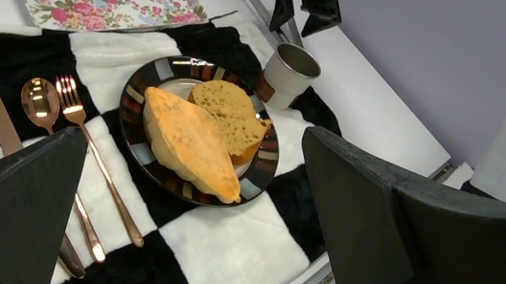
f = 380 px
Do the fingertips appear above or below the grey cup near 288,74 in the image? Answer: below
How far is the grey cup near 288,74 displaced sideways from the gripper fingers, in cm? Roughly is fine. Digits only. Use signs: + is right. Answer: +12
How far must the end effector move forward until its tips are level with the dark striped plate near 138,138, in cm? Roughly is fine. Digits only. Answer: 15
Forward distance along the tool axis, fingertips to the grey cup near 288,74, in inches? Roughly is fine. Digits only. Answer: 11
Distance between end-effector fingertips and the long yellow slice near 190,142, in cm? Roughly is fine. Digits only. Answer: 27
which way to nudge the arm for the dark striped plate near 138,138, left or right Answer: left
